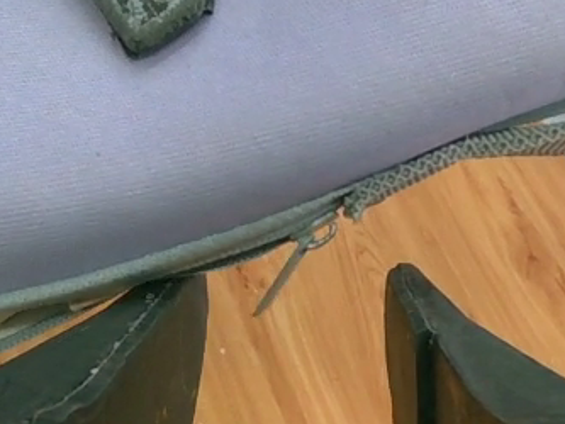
The picture puts point column 51, row 70 at a depth of 11 centimetres.
The picture puts point column 284, row 333 at a depth of 45 centimetres.
Comparing how far point column 406, row 214 and point column 158, row 241 are from the camera, the nearer is point column 158, row 241.
